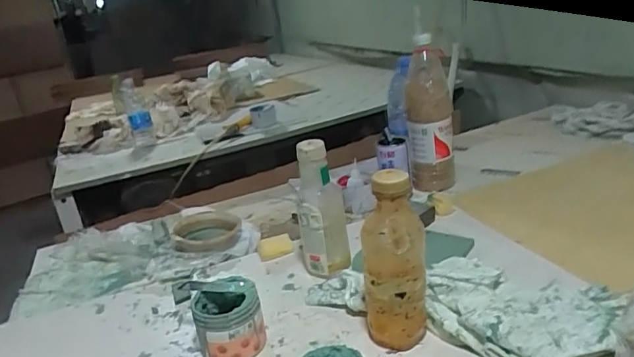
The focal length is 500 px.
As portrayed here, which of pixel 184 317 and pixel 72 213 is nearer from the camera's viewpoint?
pixel 184 317

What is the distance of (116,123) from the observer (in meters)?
1.78

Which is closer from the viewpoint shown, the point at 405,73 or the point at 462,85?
the point at 405,73

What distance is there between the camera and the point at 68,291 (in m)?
0.85

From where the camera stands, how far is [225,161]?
1628 mm

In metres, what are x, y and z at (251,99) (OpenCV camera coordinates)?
(-0.280, -0.339, 2.156)

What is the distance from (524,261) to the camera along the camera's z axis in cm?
72.8

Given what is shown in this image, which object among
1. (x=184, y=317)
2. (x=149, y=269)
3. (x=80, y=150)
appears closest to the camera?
(x=184, y=317)

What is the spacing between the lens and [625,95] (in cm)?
127.8

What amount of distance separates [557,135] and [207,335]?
1.06 m

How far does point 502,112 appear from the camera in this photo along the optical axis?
1680 mm

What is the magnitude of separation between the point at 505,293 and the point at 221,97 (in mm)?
1438

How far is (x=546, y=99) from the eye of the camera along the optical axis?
160.7cm

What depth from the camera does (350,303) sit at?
2.212 feet

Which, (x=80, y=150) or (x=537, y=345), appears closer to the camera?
(x=537, y=345)

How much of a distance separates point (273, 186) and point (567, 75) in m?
0.98

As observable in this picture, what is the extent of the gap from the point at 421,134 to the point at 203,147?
756 mm

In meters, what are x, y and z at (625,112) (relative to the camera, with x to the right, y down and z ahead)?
(0.771, -0.165, 1.259)

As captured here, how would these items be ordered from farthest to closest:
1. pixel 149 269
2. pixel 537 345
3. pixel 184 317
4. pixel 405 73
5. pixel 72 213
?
pixel 72 213 > pixel 405 73 > pixel 149 269 > pixel 184 317 > pixel 537 345

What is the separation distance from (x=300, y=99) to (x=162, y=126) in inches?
24.91

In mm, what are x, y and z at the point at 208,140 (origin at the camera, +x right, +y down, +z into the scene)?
(-330, -115, 1534)

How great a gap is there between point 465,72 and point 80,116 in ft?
5.84

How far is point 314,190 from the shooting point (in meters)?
0.74
